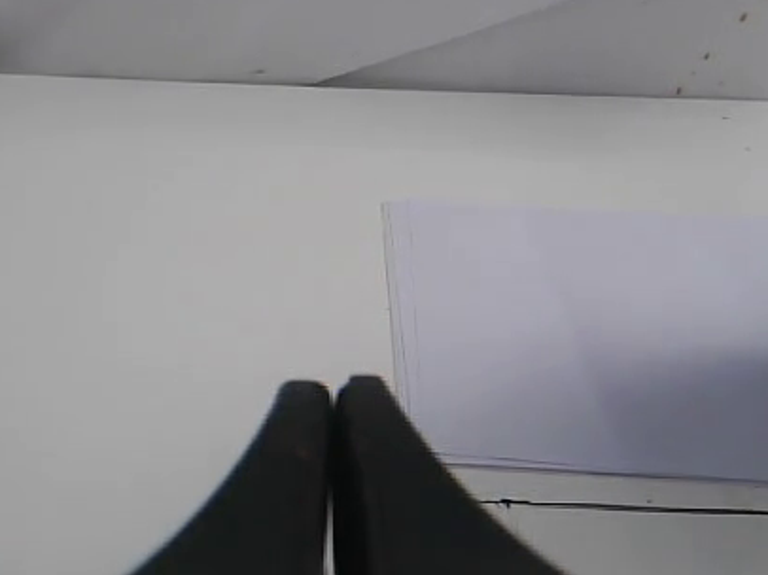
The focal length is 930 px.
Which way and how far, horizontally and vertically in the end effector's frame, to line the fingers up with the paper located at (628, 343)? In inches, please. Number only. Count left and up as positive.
[-5.7, -5.4]
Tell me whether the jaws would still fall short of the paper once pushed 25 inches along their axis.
no
